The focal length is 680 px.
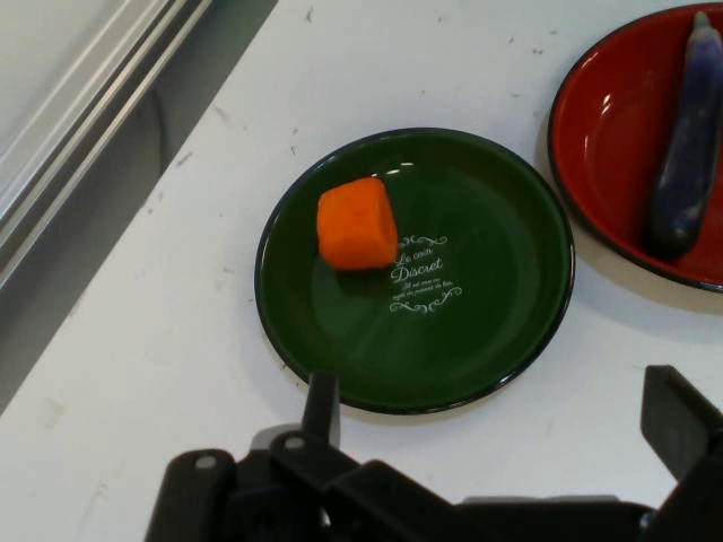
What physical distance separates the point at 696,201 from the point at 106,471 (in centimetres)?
43.7

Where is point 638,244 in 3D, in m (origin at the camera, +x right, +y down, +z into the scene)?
(0.193, -0.018, 0.481)

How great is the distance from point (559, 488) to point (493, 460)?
42 millimetres

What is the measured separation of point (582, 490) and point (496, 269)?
0.519ft

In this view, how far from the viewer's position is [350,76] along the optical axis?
60.8 cm

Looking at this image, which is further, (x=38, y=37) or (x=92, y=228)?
(x=92, y=228)

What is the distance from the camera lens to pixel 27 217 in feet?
2.057

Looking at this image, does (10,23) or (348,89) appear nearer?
(348,89)

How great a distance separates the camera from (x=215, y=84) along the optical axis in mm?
876

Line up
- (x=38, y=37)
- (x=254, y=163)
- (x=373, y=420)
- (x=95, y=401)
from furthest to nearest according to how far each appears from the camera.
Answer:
(x=38, y=37) > (x=254, y=163) > (x=95, y=401) > (x=373, y=420)

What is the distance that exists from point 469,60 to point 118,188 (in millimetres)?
451

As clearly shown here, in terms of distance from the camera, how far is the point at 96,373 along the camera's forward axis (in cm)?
51.6

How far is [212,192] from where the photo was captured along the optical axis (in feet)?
1.888

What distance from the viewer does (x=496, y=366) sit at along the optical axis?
44.6 centimetres

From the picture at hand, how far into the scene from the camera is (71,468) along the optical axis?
485mm

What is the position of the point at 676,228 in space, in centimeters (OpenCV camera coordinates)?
(20.3, -2.7, 44.6)

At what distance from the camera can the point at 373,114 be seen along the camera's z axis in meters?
0.585

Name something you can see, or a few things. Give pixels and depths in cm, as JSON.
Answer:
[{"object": "green plate", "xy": [487, 226], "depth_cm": 50.9}, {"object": "red plate", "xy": [615, 112], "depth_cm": 53.6}, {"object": "orange cube", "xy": [356, 226], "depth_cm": 46.8}]
